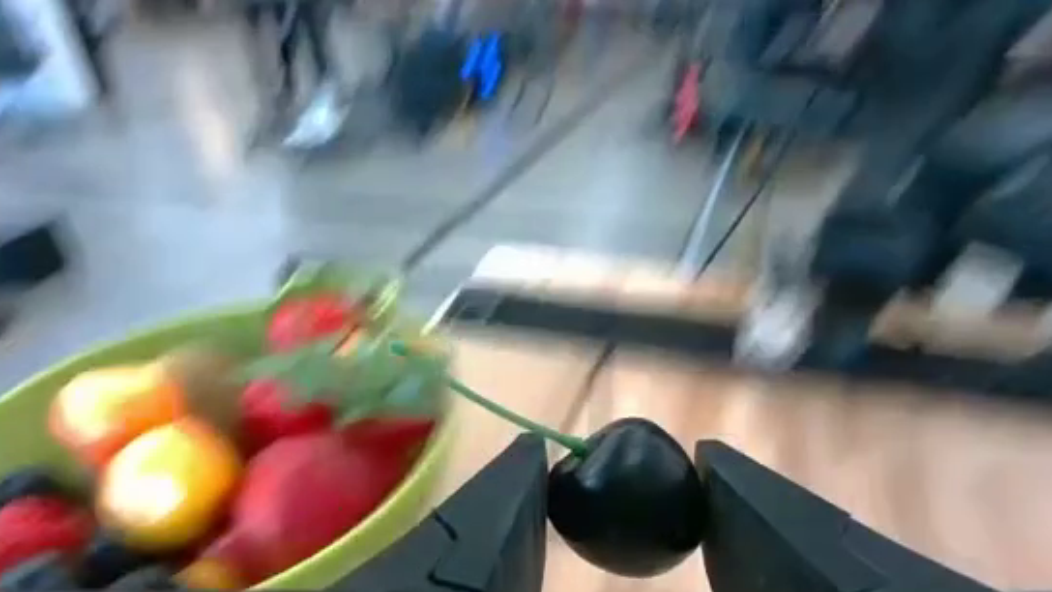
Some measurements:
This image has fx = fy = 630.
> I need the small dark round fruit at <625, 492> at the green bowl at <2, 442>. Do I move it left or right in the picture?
Left.
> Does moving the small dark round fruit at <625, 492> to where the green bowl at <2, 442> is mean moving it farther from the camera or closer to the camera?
Farther.
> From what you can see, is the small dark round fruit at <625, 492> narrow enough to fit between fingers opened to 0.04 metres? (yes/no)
Yes.
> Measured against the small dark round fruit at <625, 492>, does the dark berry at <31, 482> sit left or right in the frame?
Left.
